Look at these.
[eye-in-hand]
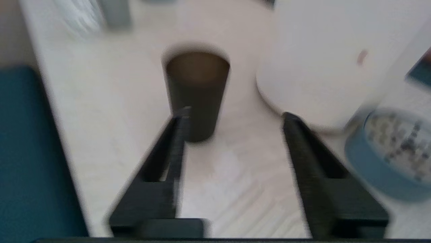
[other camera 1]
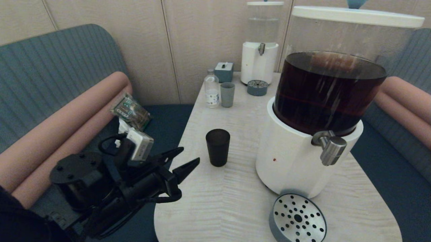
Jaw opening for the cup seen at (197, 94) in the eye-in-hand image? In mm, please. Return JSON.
{"value_mm": 67}
